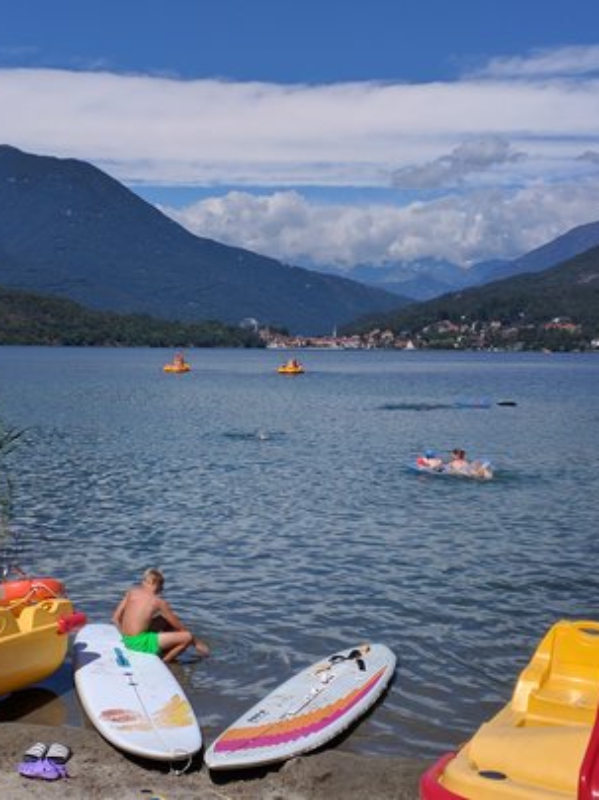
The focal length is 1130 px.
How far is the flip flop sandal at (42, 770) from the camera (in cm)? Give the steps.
Endpoints: (17, 767), (67, 771)
True span ≈ 35.9 cm
Span in pixels = √((67 − 17)² + (771 − 767)²) = 50 px
Distance from the camera = focal length × true span / span in pixels = 1130 × 35.9 / 50 = 811.3 cm
